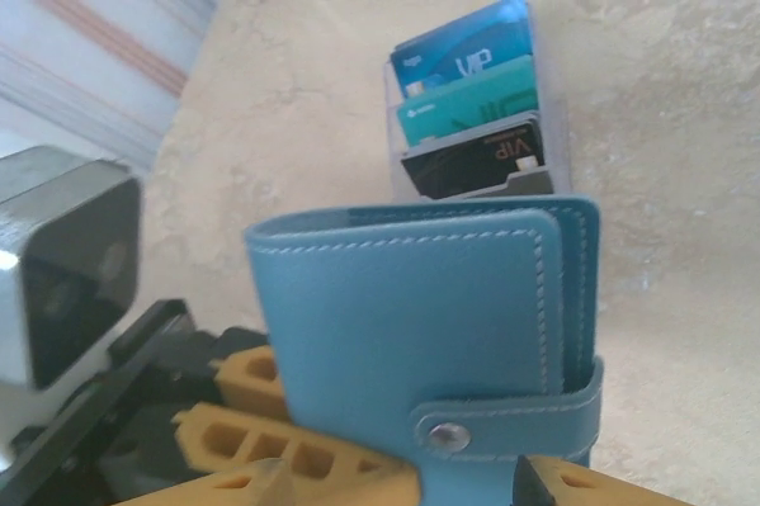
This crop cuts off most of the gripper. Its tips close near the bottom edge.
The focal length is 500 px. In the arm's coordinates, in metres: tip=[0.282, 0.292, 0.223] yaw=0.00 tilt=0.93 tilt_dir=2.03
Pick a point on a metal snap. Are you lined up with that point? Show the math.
Metal snap: pixel (445, 436)
Spot straight below the gripper: (489, 479)
Gap right in the picture ≈ -0.005 m
Gap up in the picture ≈ 0.010 m
Picture right, in the arm's axes = (cos(yaw), sin(yaw)) = (cos(0.00), sin(0.00)) = (1.000, 0.000)
Picture up, in the arm's axes = (-sin(yaw), cos(yaw)) = (0.000, 1.000)
Move = gap right * picture right + gap up * picture up = -0.005 * (1.000, 0.000) + 0.010 * (0.000, 1.000) = (-0.005, 0.010) m
New position = tip + move = (0.282, 0.292) + (-0.005, 0.010) = (0.277, 0.302) m
Distance to move = sqrt((-0.005)^2 + 0.010^2) = 0.011 m
Lined up (within 0.02 m)? 0.011 < 0.02, so yes
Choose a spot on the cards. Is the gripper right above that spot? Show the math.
Cards: pixel (466, 102)
Spot straight below the gripper: (489, 479)
Gap right in the picture ≈ -0.046 m
Gap up in the picture ≈ 0.216 m
Picture right, in the arm's axes = (cos(yaw), sin(yaw)) = (cos(0.00), sin(0.00)) = (1.000, 0.000)
Picture up, in the arm's axes = (-sin(yaw), cos(yaw)) = (0.000, 1.000)
Move = gap right * picture right + gap up * picture up = -0.046 * (1.000, 0.000) + 0.216 * (0.000, 1.000) = (-0.046, 0.216) m
New position = tip + move = (0.282, 0.292) + (-0.046, 0.216) = (0.236, 0.508) m
Distance to move = sqrt((-0.046)^2 + 0.216^2) = 0.221 m
Lined up (within 0.02 m)? 0.221 >= 0.02, so no
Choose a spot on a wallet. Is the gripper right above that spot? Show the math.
Wallet: pixel (418, 343)
Spot straight below the gripper: (489, 479)
Gap right in the picture ≈ -0.003 m
Gap up in the picture ≈ 0.030 m
Picture right, in the arm's axes = (cos(yaw), sin(yaw)) = (cos(0.00), sin(0.00)) = (1.000, 0.000)
Picture up, in the arm's axes = (-sin(yaw), cos(yaw)) = (0.000, 1.000)
Move = gap right * picture right + gap up * picture up = -0.003 * (1.000, 0.000) + 0.030 * (0.000, 1.000) = (-0.003, 0.030) m
New position = tip + move = (0.282, 0.292) + (-0.003, 0.030) = (0.279, 0.322) m
Distance to move = sqrt((-0.003)^2 + 0.030^2) = 0.030 m
Lined up (within 0.02 m)? 0.030 >= 0.02, so no
